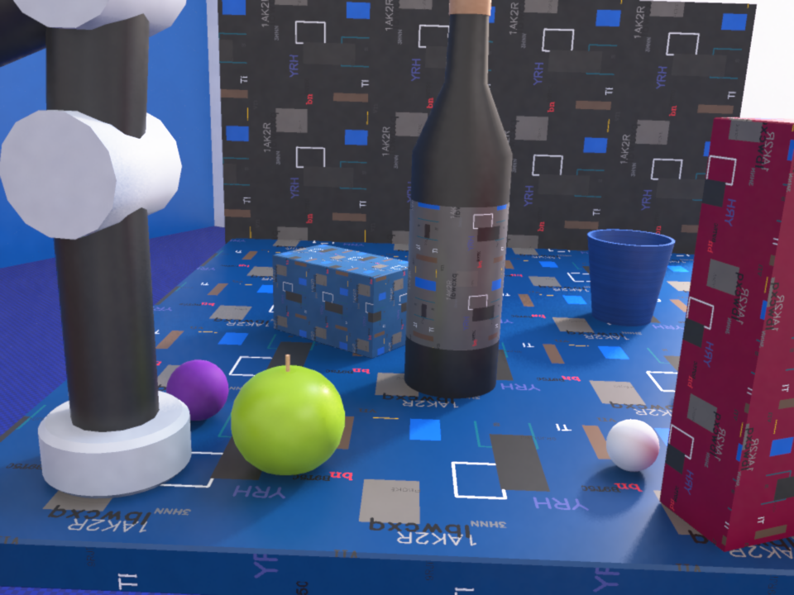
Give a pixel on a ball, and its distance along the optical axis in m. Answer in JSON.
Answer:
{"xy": [633, 445], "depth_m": 0.468}

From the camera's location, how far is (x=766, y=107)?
3161 mm

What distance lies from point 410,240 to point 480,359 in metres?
0.107

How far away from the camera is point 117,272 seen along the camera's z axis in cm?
41.8

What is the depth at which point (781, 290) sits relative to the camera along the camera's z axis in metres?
0.364

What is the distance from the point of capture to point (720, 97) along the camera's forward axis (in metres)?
1.075

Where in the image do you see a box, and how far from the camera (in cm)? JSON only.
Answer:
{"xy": [341, 298], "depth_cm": 67.3}

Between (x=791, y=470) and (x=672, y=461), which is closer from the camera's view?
(x=791, y=470)

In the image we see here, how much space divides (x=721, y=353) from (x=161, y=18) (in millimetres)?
350

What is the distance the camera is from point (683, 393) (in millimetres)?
423

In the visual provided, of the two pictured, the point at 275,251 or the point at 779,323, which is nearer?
the point at 779,323

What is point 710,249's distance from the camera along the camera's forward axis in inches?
15.61

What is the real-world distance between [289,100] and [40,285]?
278.4cm

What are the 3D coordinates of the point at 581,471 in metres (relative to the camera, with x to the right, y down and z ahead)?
(0.118, 0.111, 0.483)

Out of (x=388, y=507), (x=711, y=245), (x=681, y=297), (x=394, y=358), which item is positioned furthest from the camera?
(x=681, y=297)

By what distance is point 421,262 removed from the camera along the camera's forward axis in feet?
1.874

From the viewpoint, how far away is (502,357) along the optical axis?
0.681 m

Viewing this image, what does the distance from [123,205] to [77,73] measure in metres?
0.069

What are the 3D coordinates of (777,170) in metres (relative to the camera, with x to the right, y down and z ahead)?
(0.178, -0.059, 0.352)
